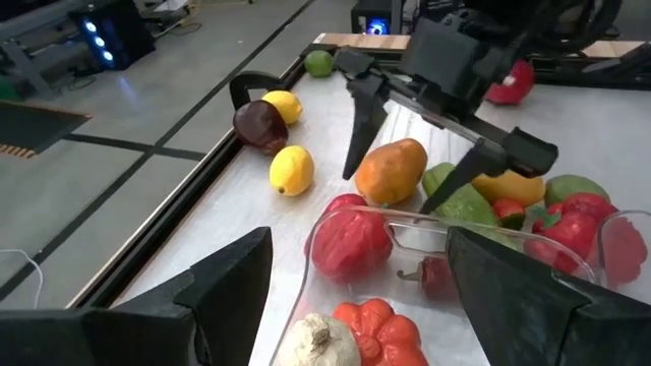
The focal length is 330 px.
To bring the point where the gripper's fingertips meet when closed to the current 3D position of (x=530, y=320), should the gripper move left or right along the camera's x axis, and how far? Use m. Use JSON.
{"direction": "right", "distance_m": 0.032}

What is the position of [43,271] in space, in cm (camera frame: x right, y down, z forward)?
(-126.5, 38.1, 144.2)

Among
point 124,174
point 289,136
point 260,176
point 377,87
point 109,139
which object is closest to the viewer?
point 377,87

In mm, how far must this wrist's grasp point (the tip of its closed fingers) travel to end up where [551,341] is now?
59

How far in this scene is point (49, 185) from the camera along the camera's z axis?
188.1 centimetres

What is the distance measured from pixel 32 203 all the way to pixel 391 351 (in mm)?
2287

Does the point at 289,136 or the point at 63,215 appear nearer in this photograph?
the point at 289,136

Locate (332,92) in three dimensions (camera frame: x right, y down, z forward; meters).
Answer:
(0.006, -0.165, 0.576)

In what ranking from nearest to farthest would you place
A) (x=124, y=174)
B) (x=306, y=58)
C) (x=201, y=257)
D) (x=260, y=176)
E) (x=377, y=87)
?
1. (x=377, y=87)
2. (x=201, y=257)
3. (x=260, y=176)
4. (x=306, y=58)
5. (x=124, y=174)

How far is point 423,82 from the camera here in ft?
0.798

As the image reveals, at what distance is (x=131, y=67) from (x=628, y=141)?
11.724ft

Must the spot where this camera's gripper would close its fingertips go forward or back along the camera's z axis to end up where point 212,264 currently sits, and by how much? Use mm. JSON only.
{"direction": "back", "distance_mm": 32}

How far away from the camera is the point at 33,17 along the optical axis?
8.592 feet

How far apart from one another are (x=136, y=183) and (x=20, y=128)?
4.573 feet

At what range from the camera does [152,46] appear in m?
3.240

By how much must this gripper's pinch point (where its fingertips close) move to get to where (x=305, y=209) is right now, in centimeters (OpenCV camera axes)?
(-3.7, 0.9, 27.8)

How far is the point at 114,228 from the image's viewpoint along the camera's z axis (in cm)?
158.3

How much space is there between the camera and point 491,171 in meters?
0.238

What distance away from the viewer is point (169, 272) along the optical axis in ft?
1.126

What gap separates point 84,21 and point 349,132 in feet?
11.059

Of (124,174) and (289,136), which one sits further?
(124,174)

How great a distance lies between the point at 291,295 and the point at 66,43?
12.219ft

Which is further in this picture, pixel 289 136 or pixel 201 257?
pixel 289 136

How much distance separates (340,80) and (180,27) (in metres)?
3.858

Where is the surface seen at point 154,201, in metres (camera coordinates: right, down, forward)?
(-0.902, 0.081, 1.691)

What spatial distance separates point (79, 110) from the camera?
2.513 m

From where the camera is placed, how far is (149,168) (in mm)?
1904
